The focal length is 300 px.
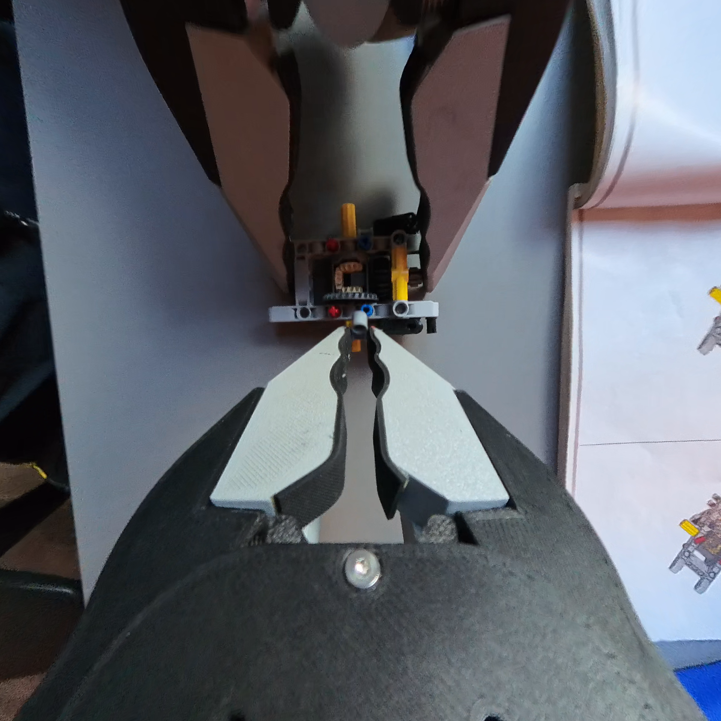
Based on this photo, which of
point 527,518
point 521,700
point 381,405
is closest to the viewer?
point 521,700

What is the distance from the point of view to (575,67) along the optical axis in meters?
0.150

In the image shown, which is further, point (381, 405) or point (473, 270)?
point (473, 270)

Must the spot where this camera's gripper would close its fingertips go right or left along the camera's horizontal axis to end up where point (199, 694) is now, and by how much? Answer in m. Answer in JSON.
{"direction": "left", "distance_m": 0.020}

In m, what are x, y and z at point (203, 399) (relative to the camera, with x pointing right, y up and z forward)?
(-0.092, -0.023, 0.178)

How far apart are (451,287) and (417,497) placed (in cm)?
12.7

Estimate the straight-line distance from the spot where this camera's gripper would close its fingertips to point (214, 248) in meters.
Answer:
0.094

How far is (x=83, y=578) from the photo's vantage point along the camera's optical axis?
7.72 inches

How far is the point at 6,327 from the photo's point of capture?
0.198m

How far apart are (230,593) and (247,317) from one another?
0.476 ft

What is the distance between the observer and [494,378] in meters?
0.173

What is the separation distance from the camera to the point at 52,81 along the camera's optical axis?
15.6 centimetres

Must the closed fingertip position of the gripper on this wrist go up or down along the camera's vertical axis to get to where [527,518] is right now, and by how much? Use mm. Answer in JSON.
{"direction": "down", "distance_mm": 46}

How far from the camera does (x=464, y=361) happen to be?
17.2 centimetres

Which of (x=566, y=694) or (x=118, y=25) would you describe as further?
(x=118, y=25)

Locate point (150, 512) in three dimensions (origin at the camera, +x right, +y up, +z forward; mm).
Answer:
(-43, -31, 62)

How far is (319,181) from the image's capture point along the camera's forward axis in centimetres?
16.1

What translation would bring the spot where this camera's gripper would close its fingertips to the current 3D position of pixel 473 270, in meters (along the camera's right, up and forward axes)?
(0.062, 0.035, 0.012)

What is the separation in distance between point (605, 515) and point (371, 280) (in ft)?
0.632

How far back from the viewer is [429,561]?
0.167ft

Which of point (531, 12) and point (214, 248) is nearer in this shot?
point (531, 12)

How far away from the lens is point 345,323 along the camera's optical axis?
170 millimetres

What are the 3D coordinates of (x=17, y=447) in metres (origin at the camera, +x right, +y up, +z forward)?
(-0.322, -0.082, 0.283)

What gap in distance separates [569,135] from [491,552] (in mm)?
198

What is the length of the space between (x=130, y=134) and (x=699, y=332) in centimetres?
31.9

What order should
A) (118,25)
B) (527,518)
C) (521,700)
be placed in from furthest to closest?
(118,25)
(527,518)
(521,700)

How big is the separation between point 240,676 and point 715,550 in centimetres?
27.6
